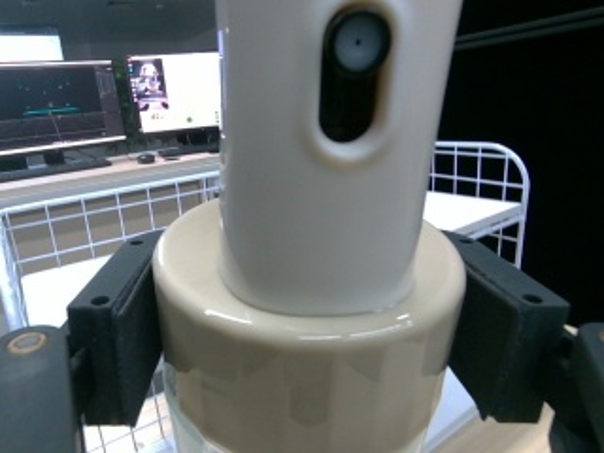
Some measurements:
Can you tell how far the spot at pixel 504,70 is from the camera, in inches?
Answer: 45.1
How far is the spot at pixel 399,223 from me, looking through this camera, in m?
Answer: 0.064
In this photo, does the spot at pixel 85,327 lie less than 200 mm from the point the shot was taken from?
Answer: yes
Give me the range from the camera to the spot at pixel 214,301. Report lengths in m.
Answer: 0.067
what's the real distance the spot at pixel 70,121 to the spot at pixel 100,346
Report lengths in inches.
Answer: 70.9
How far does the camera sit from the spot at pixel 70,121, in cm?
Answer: 156.2
